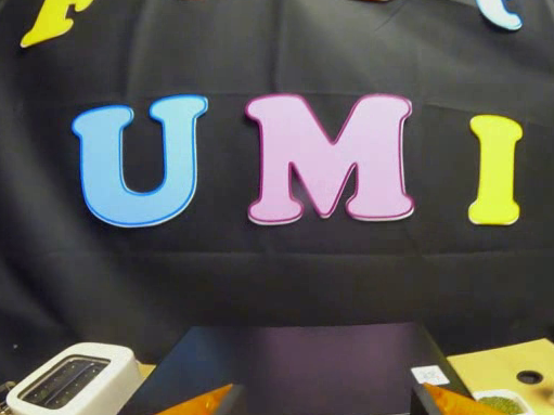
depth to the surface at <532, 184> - 77.0 cm
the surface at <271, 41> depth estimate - 74.6 cm
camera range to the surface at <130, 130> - 73.3 cm
